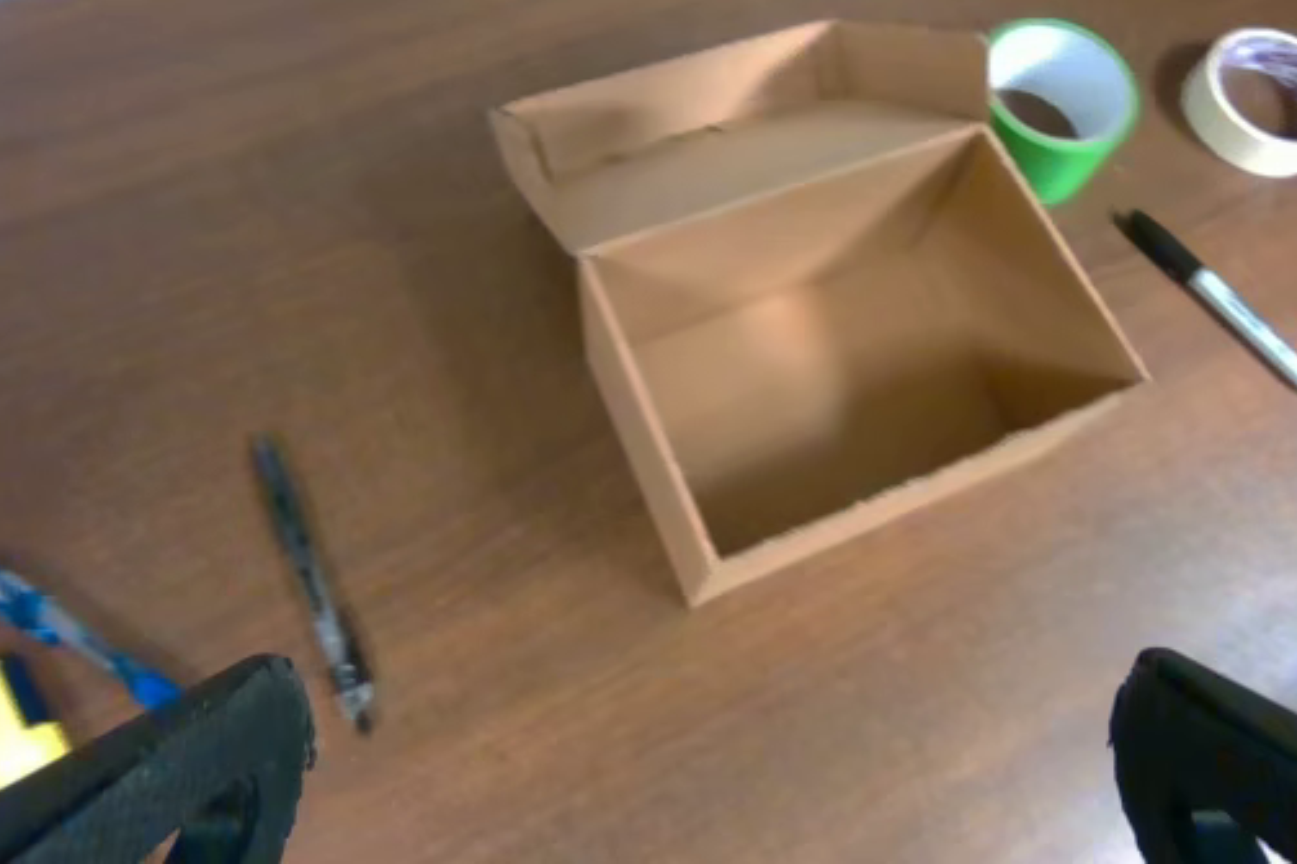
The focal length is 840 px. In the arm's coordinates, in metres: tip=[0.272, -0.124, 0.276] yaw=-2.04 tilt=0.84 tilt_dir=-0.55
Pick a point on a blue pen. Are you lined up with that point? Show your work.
Blue pen: at (27, 607)
Going straight down, the gripper lands at: (665, 725)
Error right in the image ≈ -0.270 m
Error up in the image ≈ 0.042 m
Image right, in the arm's axes = (cos(yaw), sin(yaw)) = (cos(-2.04), sin(-2.04)) = (-0.452, -0.892)
Image up, in the arm's axes = (-sin(yaw), cos(yaw)) = (0.892, -0.452)
Move = error right × image right + error up × image up = -0.270 × (-0.452, -0.892) + 0.042 × (0.892, -0.452) = (0.160, 0.222) m
Goal = tip + move = (0.272, -0.124) + (0.160, 0.222) = (0.432, 0.098) m
Distance to move = √(0.160² + 0.222²) = 0.274 m
Lined up (within 0.02 m)? 0.274 ≥ 0.02, so no
